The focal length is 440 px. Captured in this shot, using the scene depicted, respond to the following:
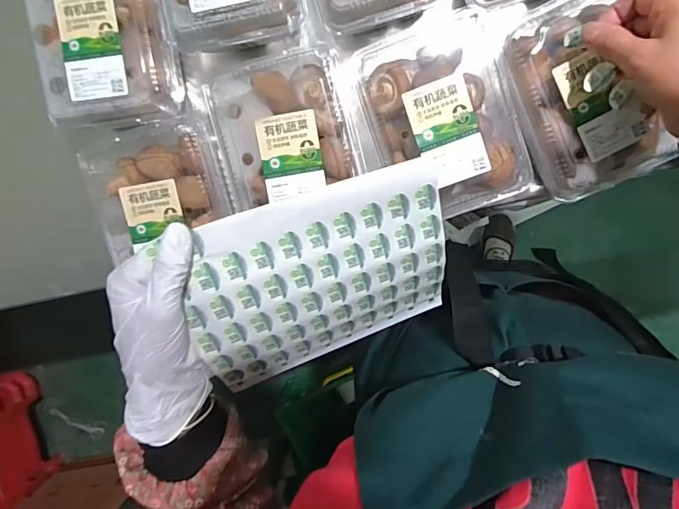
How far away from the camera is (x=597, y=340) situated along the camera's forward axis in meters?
0.388

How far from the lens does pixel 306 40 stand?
46.0cm

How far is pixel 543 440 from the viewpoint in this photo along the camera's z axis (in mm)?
216

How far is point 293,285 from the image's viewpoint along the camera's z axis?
0.334m

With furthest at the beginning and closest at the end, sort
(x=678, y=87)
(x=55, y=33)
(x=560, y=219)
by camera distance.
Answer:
(x=560, y=219), (x=55, y=33), (x=678, y=87)

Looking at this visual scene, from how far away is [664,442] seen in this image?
0.211m

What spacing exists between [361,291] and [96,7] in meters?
0.347

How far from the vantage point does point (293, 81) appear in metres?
0.435

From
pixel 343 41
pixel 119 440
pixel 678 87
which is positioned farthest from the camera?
pixel 343 41

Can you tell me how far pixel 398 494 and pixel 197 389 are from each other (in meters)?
0.175

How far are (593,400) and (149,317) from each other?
0.264 metres

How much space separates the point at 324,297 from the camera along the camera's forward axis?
13.73 inches

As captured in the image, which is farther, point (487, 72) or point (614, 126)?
point (487, 72)

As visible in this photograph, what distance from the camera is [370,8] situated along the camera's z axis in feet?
1.294

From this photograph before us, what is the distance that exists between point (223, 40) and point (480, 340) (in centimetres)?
36.1

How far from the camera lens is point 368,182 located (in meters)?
0.314

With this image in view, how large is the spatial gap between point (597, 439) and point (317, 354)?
241 mm

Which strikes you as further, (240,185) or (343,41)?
(343,41)

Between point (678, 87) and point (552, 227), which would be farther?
point (552, 227)

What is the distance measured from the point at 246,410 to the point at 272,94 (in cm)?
87.5

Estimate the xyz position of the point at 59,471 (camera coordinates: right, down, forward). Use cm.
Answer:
(-96.3, 74.6, 152.4)

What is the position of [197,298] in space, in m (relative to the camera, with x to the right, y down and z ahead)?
(-0.102, 0.032, 0.318)

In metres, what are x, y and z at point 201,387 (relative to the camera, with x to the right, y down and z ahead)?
(-0.108, 0.104, 0.347)
